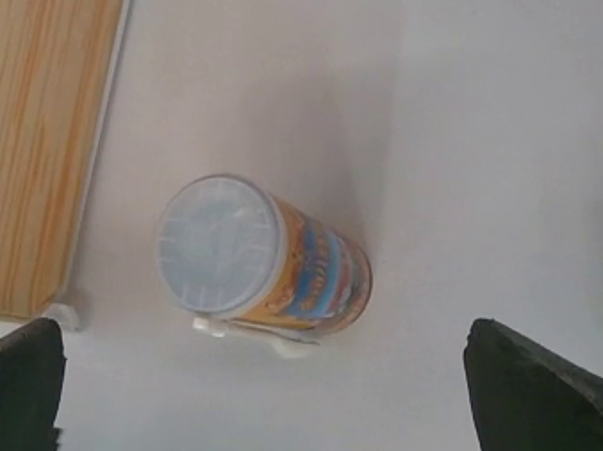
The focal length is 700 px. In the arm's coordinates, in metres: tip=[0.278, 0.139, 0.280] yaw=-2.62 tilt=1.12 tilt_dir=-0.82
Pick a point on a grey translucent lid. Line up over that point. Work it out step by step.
Grey translucent lid: at (220, 234)
Going straight down, the gripper lands at: (470, 360)
Offset right in the picture: about -0.085 m
Offset up in the picture: about 0.053 m
Picture right, in the arm's axes = (cos(yaw), sin(yaw)) = (cos(-2.62), sin(-2.62)) = (-0.867, -0.498)
Picture up, in the arm's axes = (-sin(yaw), cos(yaw)) = (0.498, -0.867)
Move = offset right * picture right + offset up * picture up = -0.085 * (-0.867, -0.498) + 0.053 * (0.498, -0.867) = (0.100, -0.004) m
Goal = tip + move = (0.278, 0.139) + (0.100, -0.004) = (0.378, 0.135) m
Distance to move = sqrt(0.100^2 + (-0.004)^2) = 0.100 m
Lined up before the move (within 0.02 m)? 0.100 >= 0.02, so no
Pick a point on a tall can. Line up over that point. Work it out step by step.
Tall can: at (248, 261)
Going straight down, the gripper lands at: (470, 360)
Offset right in the picture: about -0.070 m
Offset up in the picture: about 0.040 m
Picture right, in the arm's axes = (cos(yaw), sin(yaw)) = (cos(-2.62), sin(-2.62)) = (-0.867, -0.498)
Picture up, in the arm's axes = (-sin(yaw), cos(yaw)) = (0.498, -0.867)
Move = offset right * picture right + offset up * picture up = -0.070 * (-0.867, -0.498) + 0.040 * (0.498, -0.867) = (0.081, 0.000) m
Goal = tip + move = (0.278, 0.139) + (0.081, 0.000) = (0.359, 0.139) m
Distance to move = sqrt(0.081^2 + 0.000^2) = 0.081 m
Lined up before the move (within 0.02 m)? 0.081 >= 0.02, so no
